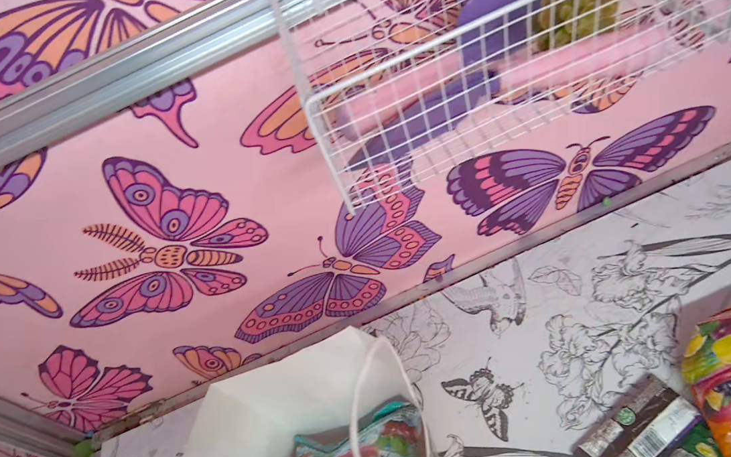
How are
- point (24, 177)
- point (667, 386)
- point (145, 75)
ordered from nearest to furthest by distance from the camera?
point (145, 75)
point (24, 177)
point (667, 386)

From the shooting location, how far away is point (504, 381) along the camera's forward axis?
1.698ft

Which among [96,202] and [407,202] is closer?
[96,202]

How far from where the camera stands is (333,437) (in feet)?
1.350

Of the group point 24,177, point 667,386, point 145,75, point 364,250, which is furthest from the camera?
point 364,250

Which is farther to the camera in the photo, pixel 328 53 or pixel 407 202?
pixel 407 202

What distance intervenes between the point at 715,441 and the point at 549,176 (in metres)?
0.332

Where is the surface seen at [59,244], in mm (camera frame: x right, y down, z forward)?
(-307, 18, 470)

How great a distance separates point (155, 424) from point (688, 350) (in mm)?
674

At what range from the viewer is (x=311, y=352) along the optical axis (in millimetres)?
316

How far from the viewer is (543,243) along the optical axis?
0.632 m

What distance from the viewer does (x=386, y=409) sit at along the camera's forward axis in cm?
39.3

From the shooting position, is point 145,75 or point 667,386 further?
point 667,386

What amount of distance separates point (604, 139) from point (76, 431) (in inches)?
32.76

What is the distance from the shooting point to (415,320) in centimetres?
60.5

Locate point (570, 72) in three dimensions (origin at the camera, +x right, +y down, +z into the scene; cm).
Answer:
(13.0, -9.1, 28.8)

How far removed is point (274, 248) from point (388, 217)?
0.143 m

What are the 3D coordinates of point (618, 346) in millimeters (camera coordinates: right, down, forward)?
(295, 129, 503)

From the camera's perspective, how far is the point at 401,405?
1.292ft

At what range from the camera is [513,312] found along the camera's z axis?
568 mm

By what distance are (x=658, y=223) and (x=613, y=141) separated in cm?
12.0

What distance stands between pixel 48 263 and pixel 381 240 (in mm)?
363

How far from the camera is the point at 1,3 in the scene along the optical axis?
1.126 feet
